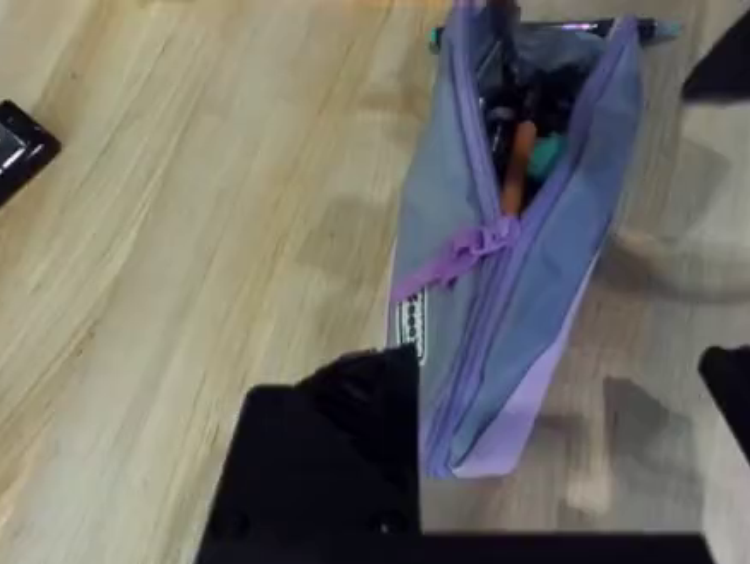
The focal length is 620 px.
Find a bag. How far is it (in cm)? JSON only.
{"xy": [490, 268], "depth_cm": 23.8}
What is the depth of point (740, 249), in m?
0.334
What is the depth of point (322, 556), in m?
0.096
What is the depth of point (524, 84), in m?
0.321
